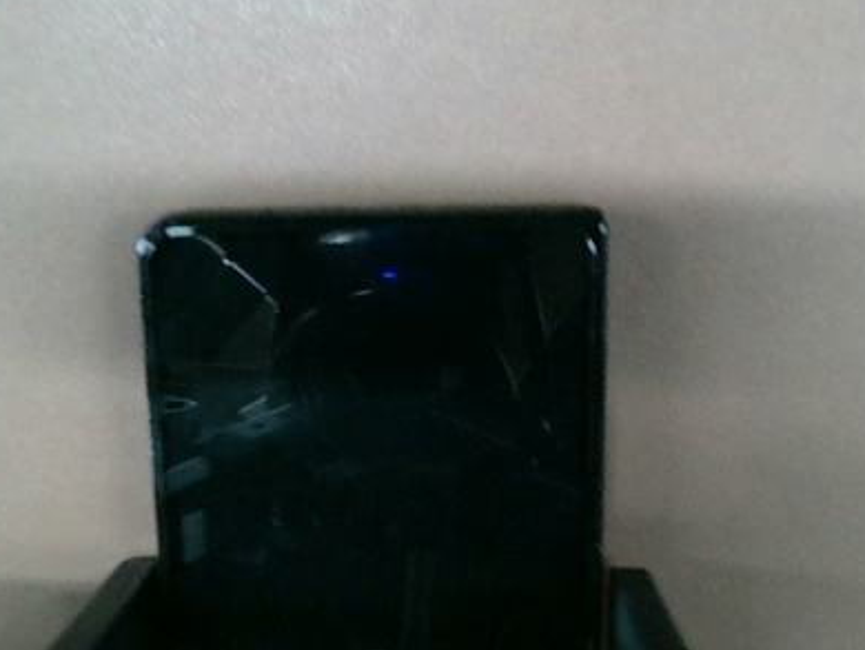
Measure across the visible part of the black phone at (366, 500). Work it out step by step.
Physical size: about 6.8 cm
Edge pixels: (156, 500), (602, 500)
Size in pixels = 602 - 156 = 446 px
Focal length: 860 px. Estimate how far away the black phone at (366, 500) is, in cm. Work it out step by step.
Depth = focal length * physical size / size in pixels = 860 * 6.8 / 446 = 13.1 cm
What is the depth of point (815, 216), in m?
0.142
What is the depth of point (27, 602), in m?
0.151
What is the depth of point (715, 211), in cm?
14.1
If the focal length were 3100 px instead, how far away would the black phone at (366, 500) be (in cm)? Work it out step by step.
Depth = focal length * physical size / size in pixels = 3100 * 6.8 / 446 = 47.3 cm
